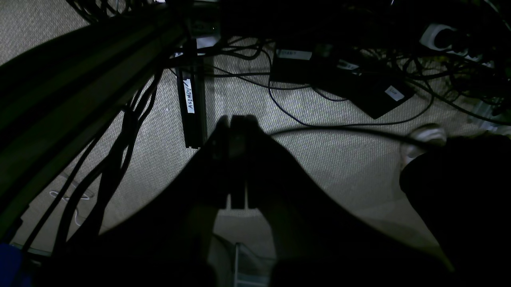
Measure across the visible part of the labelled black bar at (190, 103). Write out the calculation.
Actual size ~ 7.0 cm
Opposite edges: (179, 104), (205, 102)
Size in pixels = sqrt((205 - 179)**2 + (104 - 102)**2) = 26 px
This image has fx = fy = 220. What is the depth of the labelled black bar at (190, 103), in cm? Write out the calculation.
Distance = focal length * actual size / size in pixels = 220 * 7.0 / 26 = 59.2 cm
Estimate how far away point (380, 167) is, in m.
0.78
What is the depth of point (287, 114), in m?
0.68
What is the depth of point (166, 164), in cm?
79.7
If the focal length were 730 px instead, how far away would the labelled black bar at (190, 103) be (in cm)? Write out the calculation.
Distance = focal length * actual size / size in pixels = 730 * 7.0 / 26 = 196.5 cm
